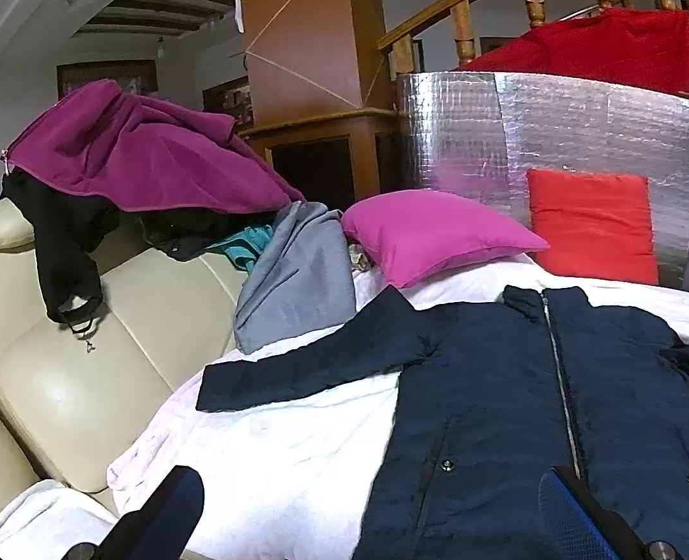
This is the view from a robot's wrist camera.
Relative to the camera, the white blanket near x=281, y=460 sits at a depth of 0.450 metres.
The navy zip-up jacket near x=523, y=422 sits 0.421 metres from the camera.
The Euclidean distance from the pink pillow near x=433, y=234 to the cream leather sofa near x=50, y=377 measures 0.729 metres.
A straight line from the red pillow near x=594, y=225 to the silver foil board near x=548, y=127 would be 0.339 metres long.
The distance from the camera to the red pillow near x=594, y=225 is 0.951 metres.
